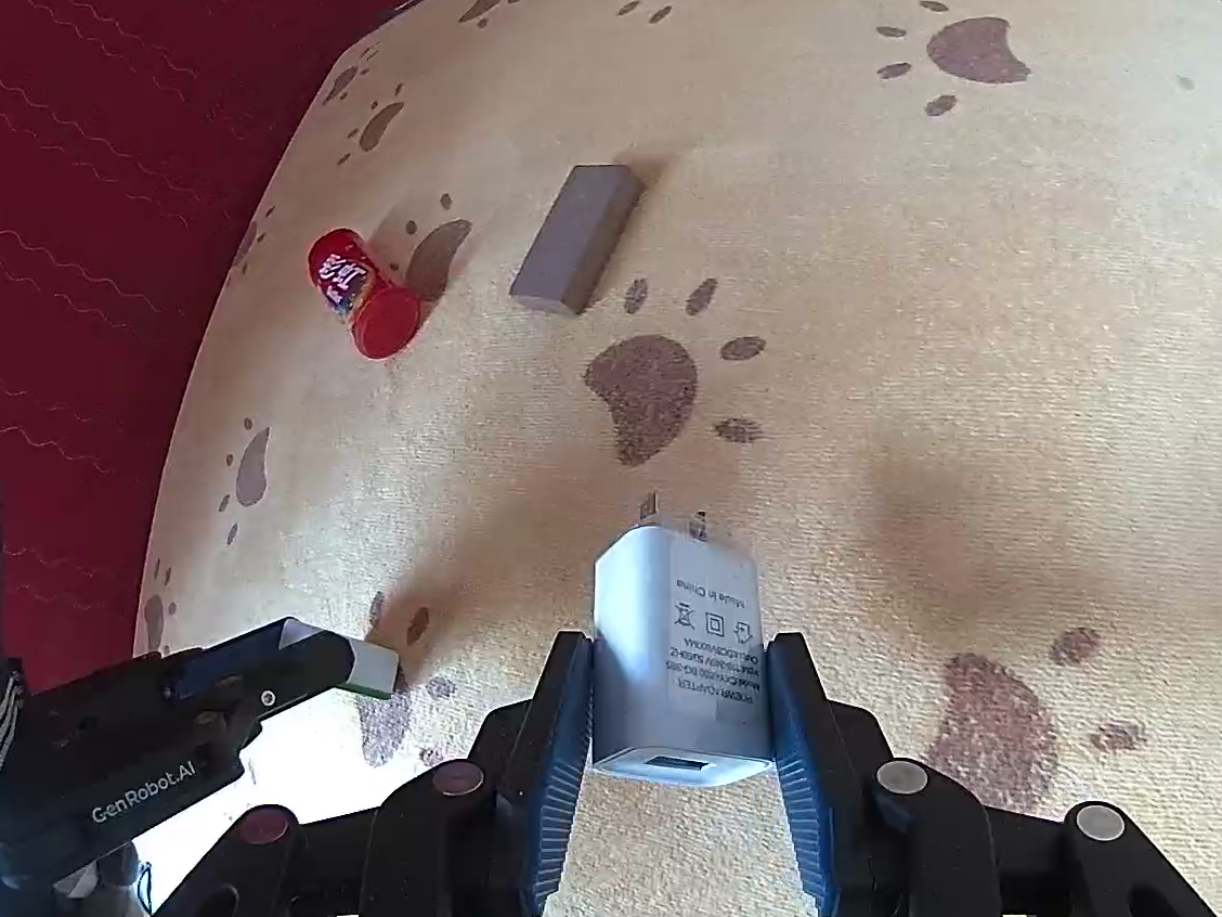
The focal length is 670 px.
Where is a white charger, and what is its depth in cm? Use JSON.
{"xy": [678, 671], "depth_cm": 9.8}
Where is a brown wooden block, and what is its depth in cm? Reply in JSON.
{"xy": [587, 216], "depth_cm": 22.6}
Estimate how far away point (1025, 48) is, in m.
0.185
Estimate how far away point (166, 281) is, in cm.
37.5
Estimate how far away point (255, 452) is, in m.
0.313
